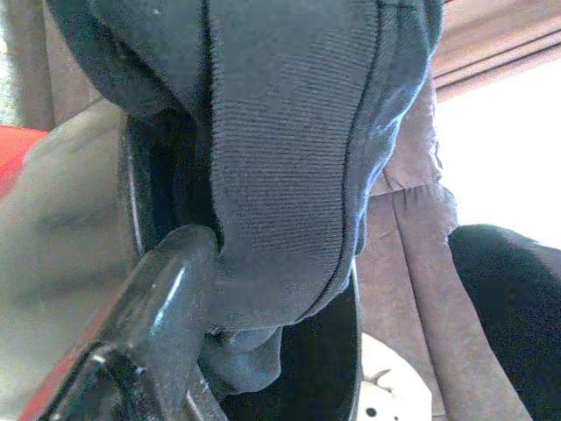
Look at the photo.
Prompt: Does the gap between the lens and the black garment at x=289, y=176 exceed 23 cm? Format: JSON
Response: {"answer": false}

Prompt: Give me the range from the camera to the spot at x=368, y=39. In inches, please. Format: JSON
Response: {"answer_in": 3.7}

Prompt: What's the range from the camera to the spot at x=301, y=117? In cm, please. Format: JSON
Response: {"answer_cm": 9.4}

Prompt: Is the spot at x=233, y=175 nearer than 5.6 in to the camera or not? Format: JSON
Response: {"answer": true}

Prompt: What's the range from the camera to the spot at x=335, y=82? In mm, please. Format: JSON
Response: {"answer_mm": 94}

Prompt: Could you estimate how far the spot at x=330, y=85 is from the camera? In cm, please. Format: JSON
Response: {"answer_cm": 9.3}

